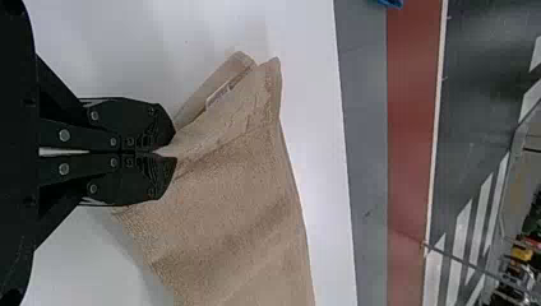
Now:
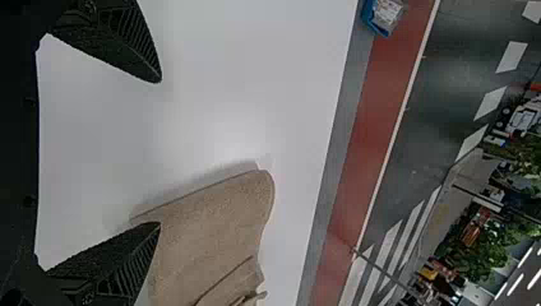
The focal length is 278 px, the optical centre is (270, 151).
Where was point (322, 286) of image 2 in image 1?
[397, 290]
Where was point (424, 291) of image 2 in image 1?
[521, 275]
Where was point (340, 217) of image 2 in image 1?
[398, 212]
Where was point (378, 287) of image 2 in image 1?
[463, 281]
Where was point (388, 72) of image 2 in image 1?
[412, 44]
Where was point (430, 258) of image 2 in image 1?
[518, 236]
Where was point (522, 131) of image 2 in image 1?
out of view
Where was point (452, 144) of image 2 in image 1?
[510, 104]
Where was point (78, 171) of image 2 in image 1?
out of view
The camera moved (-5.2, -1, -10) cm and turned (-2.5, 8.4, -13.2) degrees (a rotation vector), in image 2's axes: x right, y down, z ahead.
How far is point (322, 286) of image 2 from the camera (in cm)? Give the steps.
Match in image 1: (397, 290)
Lens distortion: small
With the camera's turn undone = (397, 290) rotated by (2.5, -8.4, 13.2) degrees = (318, 288)
Parallax in x = 318 - 322 = -4 px, too small to triangulate
Estimated depth ≈ 319.3 cm
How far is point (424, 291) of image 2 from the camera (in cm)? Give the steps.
Match in image 1: (521, 275)
Lens distortion: small
With the camera's turn undone = (521, 275) rotated by (2.5, -8.4, 13.2) degrees = (423, 292)
Parallax in x = 423 - 424 = -1 px, too small to triangulate
Estimated depth ≈ 692.5 cm
